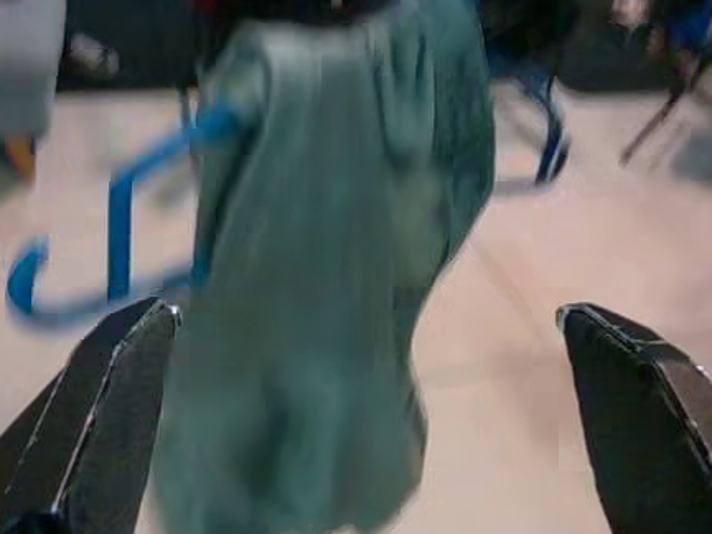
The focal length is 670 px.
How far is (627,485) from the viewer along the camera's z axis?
88mm

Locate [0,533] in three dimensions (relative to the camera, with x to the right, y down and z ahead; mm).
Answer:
(-34, 25, 64)

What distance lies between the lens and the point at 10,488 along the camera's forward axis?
0.067 metres

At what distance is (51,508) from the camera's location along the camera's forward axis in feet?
0.217

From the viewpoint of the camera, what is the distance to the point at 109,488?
7.8cm

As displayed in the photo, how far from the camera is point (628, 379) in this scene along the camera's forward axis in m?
0.091

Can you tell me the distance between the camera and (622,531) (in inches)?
3.40

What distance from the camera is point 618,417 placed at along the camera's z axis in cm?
9.2

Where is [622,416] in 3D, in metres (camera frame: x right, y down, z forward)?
(0.035, 0.020, 0.091)

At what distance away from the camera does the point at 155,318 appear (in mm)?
97

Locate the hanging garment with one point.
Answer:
(322, 315)
